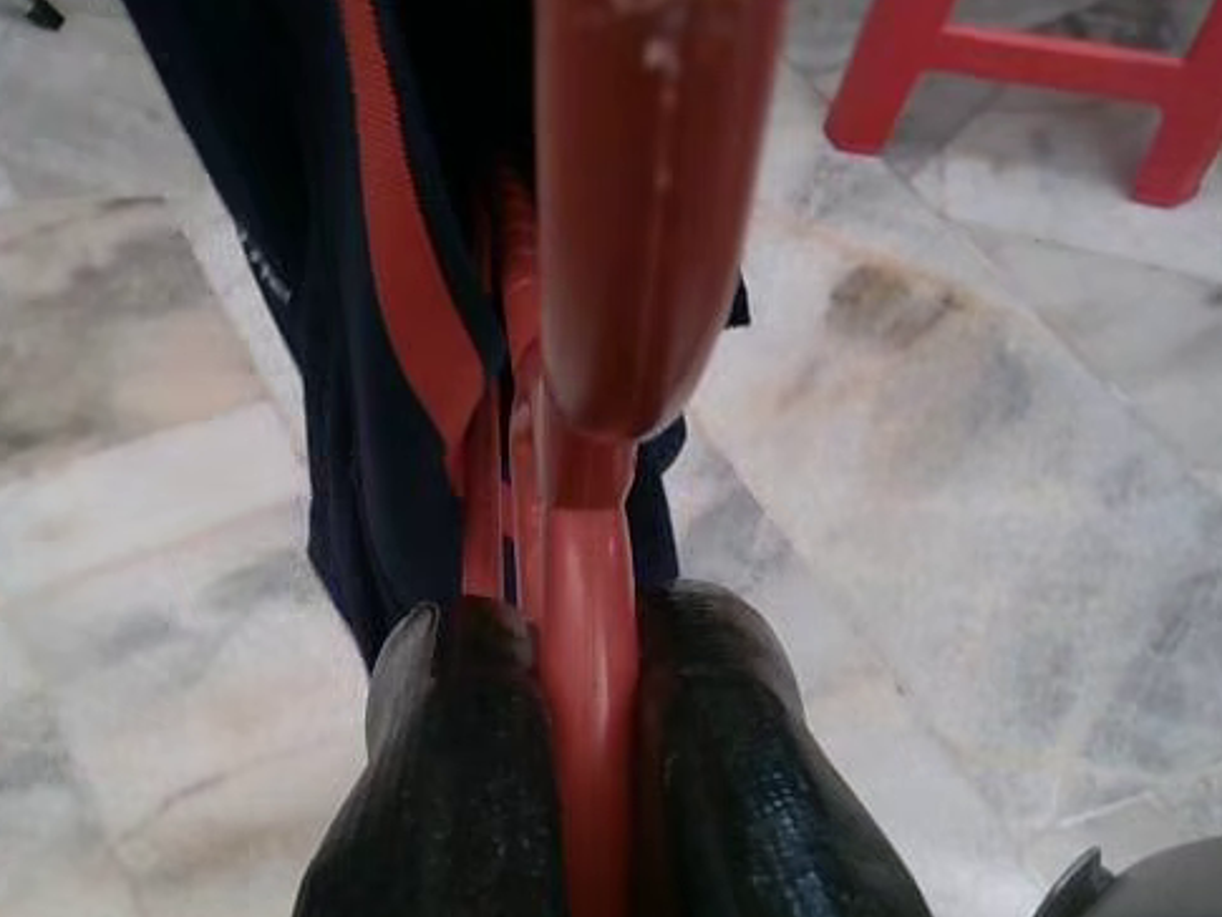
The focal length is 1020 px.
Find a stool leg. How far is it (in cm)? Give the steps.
Position in the image: (908, 16)
Endpoints: (858, 42), (923, 69)
Size in the image = √((923 − 858)² + (69 − 42)²) = 70 px
Actual size ≈ 6.7 cm
Distance from the camera = focal length × actual size ÷ size in the image = 1020 × 6.7 ÷ 70 = 97.6 cm
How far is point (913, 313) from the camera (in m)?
0.98
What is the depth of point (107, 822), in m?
0.84
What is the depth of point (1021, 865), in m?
0.77
